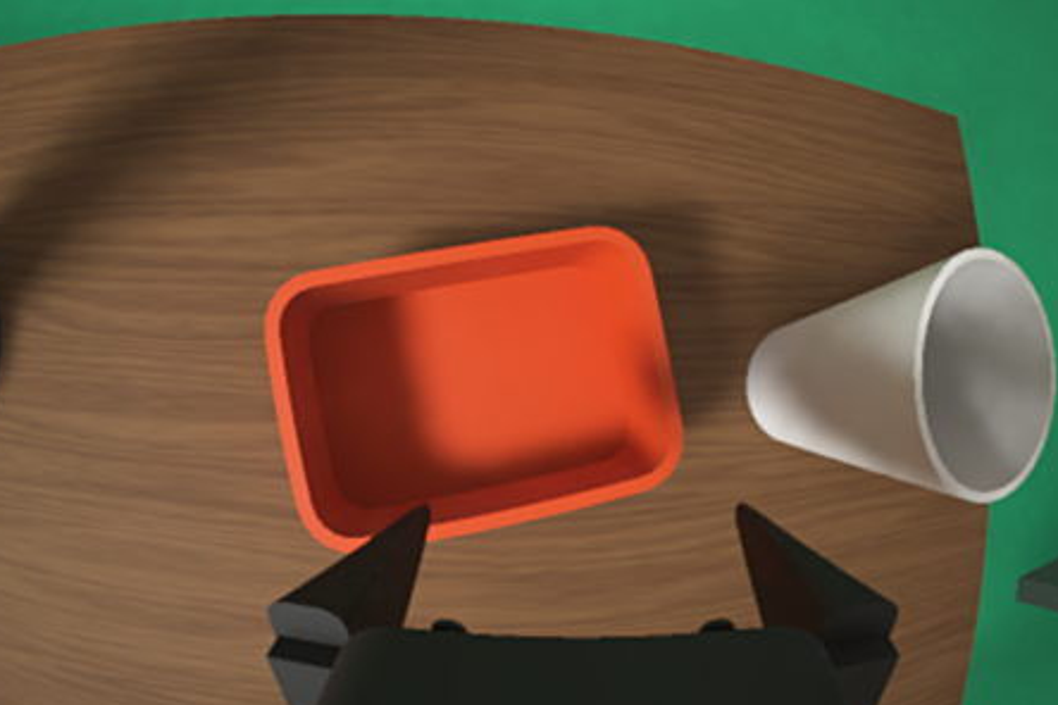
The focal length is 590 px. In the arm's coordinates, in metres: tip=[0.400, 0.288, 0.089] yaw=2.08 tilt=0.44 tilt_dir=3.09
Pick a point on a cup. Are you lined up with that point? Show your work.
Cup: pixel (875, 379)
Where the gripper would land: (521, 461)
Offset right in the image: about 0.089 m
Offset up in the image: about 0.028 m
Image right, in the arm's axes = (cos(yaw), sin(yaw)) = (cos(2.08), sin(2.08)) = (-0.487, 0.873)
Image up, in the arm's axes = (-sin(yaw), cos(yaw)) = (-0.873, -0.487)
Move = offset right * image right + offset up * image up = 0.089 * (-0.487, 0.873) + 0.028 * (-0.873, -0.487) = (-0.068, 0.064) m
Target = tip + move = (0.400, 0.288) + (-0.068, 0.064) = (0.332, 0.352) m
Length of the move = sqrt((-0.068)^2 + 0.064^2) = 0.093 m
Lined up (within 0.02 m)? 0.093 >= 0.02, so no
